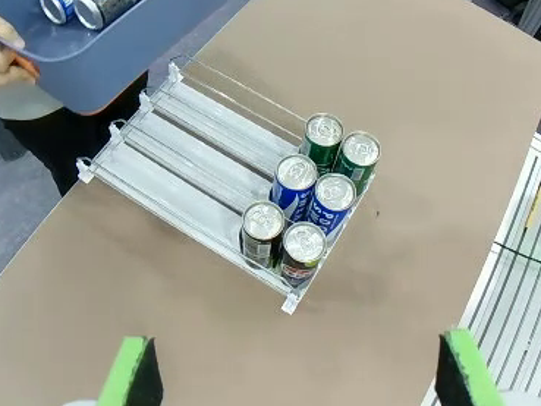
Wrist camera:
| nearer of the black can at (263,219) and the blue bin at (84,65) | the blue bin |
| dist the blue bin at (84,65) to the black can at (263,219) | 11 inches |
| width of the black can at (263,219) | 2 inches |
